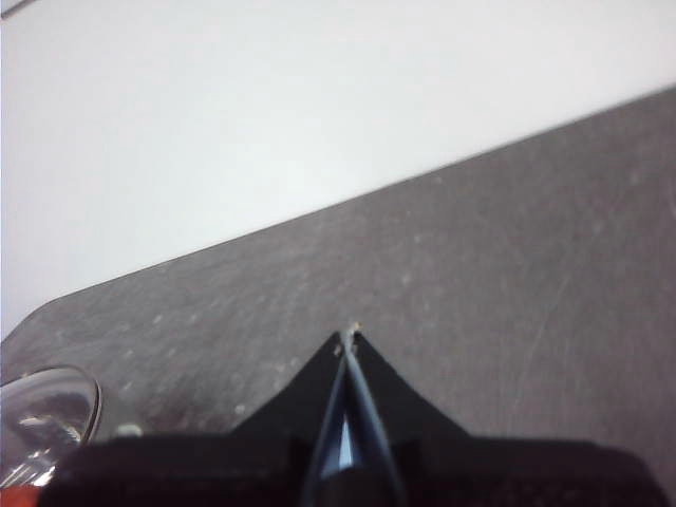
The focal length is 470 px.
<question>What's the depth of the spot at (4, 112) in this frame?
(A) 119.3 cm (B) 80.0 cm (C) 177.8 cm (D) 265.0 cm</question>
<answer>(B) 80.0 cm</answer>
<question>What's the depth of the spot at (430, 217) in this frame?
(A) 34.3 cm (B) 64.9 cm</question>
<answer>(B) 64.9 cm</answer>
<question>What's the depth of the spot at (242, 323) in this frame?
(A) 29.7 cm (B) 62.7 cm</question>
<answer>(B) 62.7 cm</answer>
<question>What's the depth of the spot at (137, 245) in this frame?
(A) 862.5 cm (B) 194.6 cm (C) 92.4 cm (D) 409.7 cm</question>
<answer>(C) 92.4 cm</answer>
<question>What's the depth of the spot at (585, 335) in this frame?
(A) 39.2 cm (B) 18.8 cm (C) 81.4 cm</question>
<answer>(A) 39.2 cm</answer>
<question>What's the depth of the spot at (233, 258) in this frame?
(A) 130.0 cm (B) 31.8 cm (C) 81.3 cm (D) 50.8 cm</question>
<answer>(C) 81.3 cm</answer>
